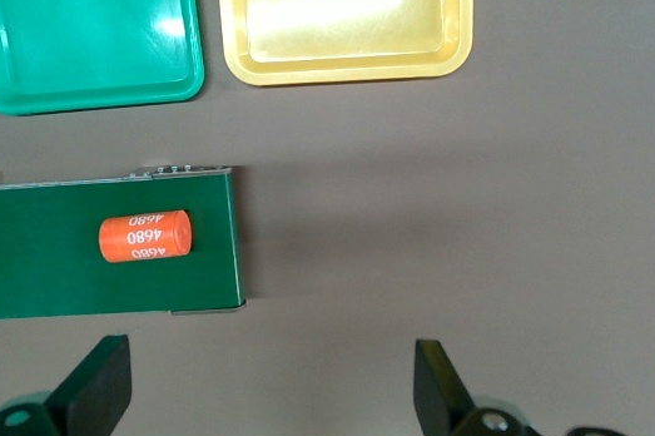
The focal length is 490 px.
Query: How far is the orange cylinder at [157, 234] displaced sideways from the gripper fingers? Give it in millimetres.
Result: left: 140
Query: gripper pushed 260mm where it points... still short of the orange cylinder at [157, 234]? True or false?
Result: True
